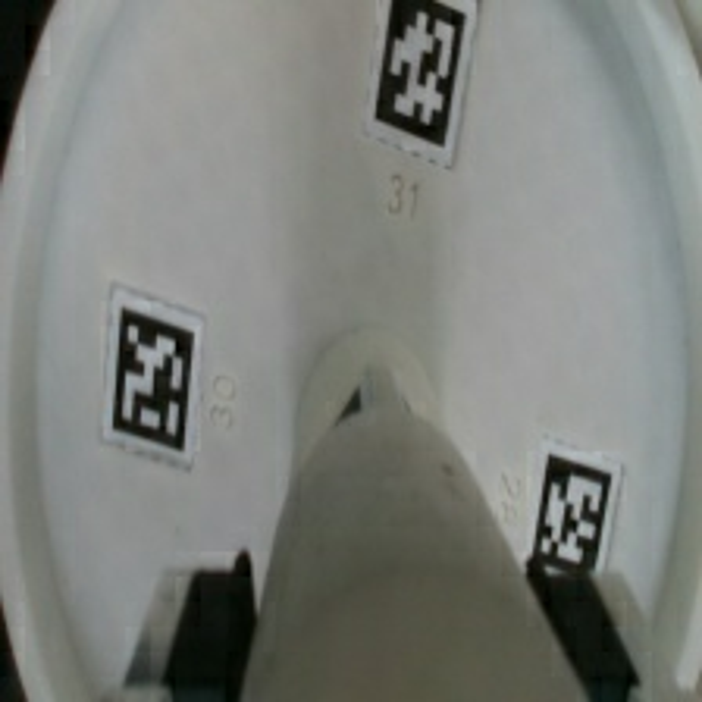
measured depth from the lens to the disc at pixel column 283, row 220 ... 13.5 cm
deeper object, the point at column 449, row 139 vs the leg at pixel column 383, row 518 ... the point at column 449, row 139
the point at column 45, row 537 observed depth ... 14.0 cm
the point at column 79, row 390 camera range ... 13.8 cm
